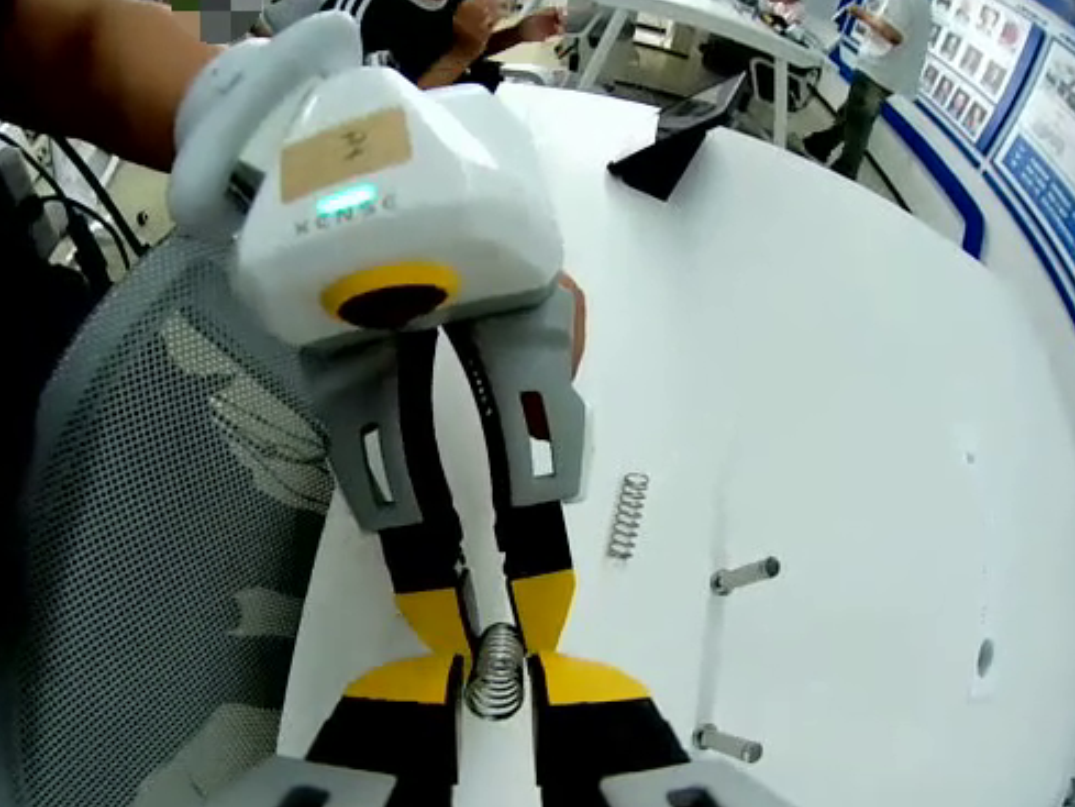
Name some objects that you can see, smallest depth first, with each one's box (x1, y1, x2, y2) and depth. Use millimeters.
metal bolt: [692, 723, 763, 763], 202 mm
metal bolt: [710, 556, 780, 596], 241 mm
black folded object: [609, 75, 747, 200], 412 mm

